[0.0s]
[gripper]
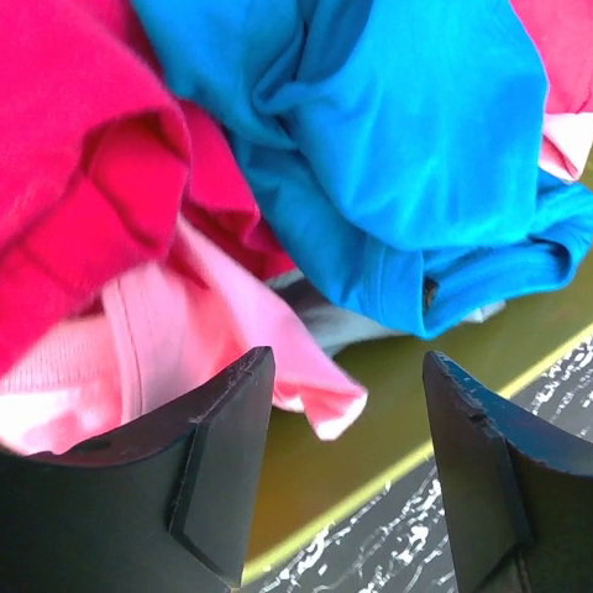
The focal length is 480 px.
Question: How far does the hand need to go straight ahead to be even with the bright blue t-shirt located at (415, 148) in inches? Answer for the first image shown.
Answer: about 2.9 inches

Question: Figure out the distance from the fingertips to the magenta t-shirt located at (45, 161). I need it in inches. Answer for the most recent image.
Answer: about 3.8 inches

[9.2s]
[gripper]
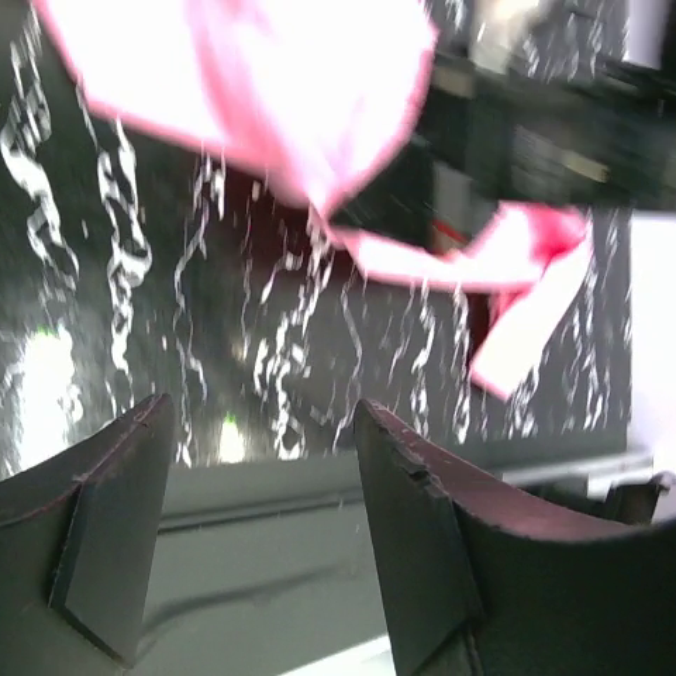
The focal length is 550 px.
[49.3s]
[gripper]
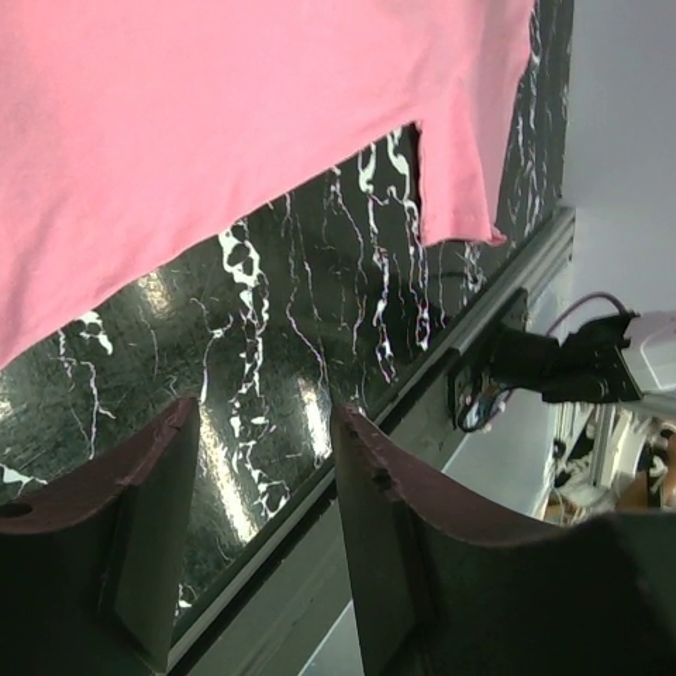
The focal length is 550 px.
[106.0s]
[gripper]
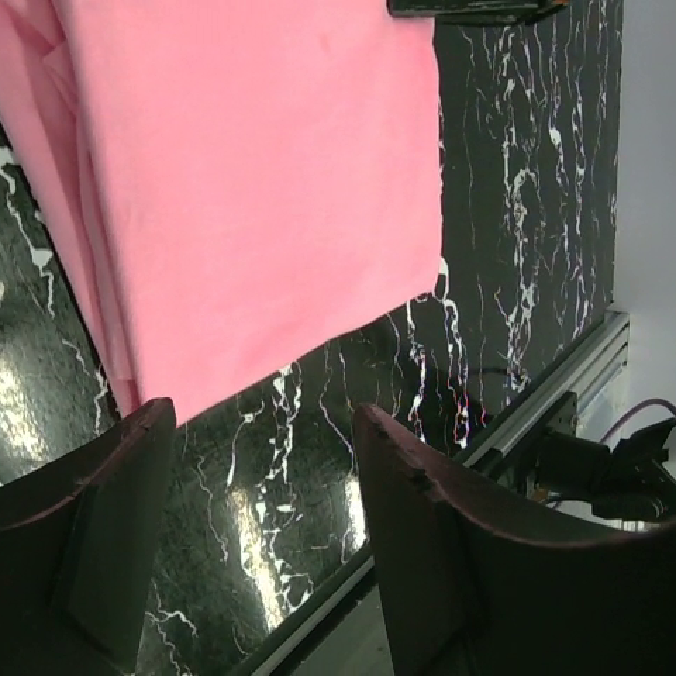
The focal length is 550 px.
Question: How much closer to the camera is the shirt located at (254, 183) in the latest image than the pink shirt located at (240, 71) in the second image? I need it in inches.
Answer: 5.2 inches

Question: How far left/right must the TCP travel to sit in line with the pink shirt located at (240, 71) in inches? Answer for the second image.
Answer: left: 0.9 inches

